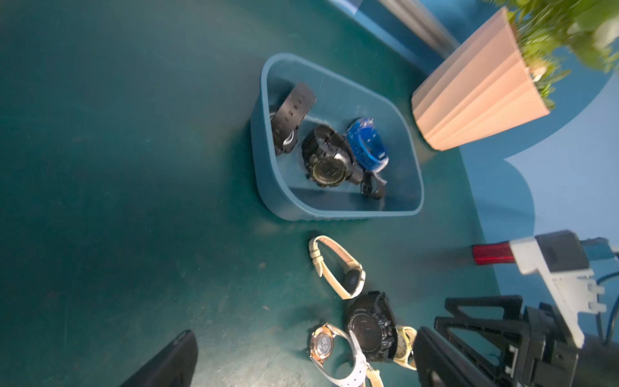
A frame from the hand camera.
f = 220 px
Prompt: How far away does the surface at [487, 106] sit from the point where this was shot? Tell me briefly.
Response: Somewhere near 15.6 inches.

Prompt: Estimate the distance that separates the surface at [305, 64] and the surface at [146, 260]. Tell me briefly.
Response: Estimated: 9.0 inches.

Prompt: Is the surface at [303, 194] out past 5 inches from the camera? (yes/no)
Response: Yes

